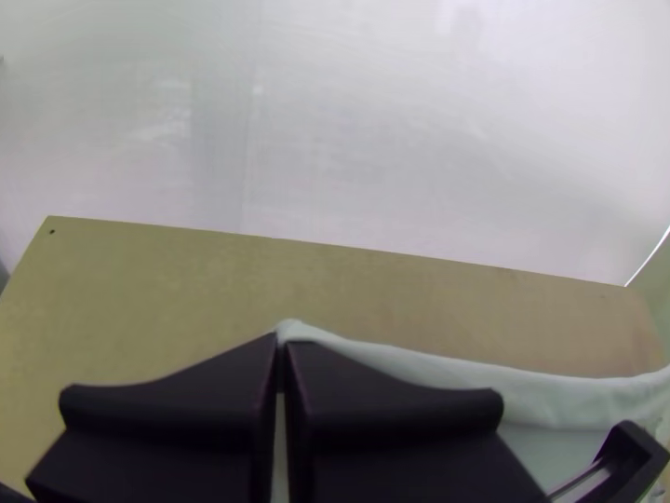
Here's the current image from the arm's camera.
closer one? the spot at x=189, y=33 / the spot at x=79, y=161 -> The spot at x=189, y=33
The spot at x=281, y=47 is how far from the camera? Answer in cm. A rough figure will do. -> Roughly 30 cm
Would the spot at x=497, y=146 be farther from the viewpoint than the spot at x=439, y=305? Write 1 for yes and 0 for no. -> 1
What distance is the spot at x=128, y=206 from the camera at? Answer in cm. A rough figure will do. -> Roughly 42 cm
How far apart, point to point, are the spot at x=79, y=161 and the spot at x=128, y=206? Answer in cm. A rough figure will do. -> Roughly 11 cm
